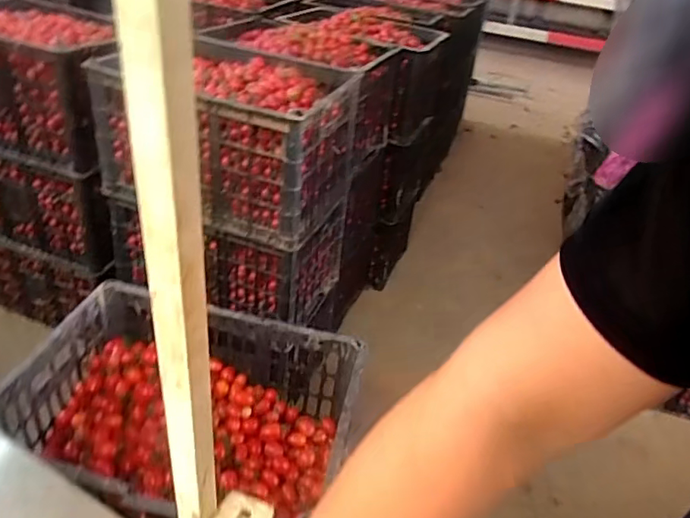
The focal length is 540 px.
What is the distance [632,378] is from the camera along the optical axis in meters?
0.238

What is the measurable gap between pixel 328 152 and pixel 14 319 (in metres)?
1.054

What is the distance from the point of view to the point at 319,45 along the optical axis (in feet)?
4.106

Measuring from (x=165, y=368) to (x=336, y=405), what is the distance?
61.1 cm

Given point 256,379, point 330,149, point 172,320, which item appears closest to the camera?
point 172,320

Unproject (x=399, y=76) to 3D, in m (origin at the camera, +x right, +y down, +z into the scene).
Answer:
(0.146, -0.486, 1.407)

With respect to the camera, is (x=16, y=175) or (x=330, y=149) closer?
(x=330, y=149)

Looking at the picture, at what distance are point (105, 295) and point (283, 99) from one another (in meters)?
0.496

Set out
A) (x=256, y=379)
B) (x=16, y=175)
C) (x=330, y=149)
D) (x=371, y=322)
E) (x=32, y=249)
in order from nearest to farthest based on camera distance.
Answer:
1. (x=256, y=379)
2. (x=330, y=149)
3. (x=16, y=175)
4. (x=32, y=249)
5. (x=371, y=322)

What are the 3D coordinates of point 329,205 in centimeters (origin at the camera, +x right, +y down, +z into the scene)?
(-3.5, -12.0, 118.6)

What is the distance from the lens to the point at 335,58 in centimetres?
127.4

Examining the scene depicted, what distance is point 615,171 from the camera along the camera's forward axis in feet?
4.555

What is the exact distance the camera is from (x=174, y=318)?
355 mm

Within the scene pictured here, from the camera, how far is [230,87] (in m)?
1.055

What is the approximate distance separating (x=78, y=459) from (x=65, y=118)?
2.297 feet

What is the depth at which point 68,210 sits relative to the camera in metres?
1.257

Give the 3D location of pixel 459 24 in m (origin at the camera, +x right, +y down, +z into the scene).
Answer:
(0.402, -0.821, 1.838)

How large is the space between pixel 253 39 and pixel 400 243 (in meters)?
0.822

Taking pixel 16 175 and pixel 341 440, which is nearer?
pixel 341 440

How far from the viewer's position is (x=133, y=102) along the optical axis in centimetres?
27.0

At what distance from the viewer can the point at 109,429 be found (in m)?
0.833

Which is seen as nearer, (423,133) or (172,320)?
(172,320)

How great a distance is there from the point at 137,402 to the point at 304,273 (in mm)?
482
